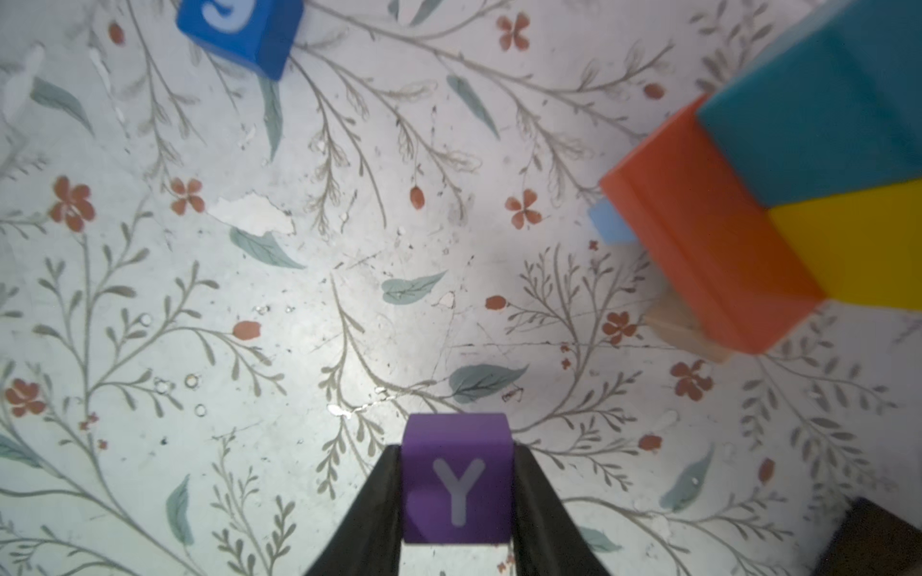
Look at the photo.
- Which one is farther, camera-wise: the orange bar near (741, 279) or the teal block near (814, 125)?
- The orange bar.
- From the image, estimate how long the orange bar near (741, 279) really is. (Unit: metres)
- Roughly 0.060 m.
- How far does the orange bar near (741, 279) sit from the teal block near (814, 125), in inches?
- Roughly 1.4 in.
